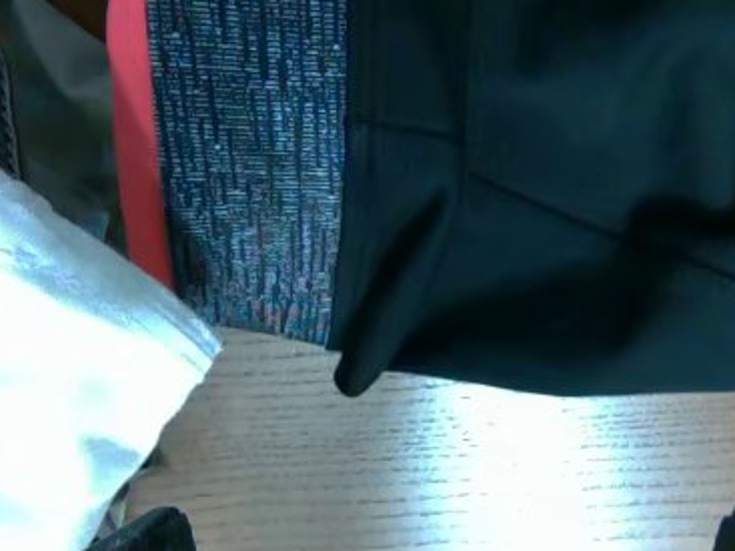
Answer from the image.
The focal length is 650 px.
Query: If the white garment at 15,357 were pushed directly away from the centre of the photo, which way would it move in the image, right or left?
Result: Left.
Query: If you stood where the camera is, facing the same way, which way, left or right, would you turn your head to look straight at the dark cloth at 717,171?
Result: Right.
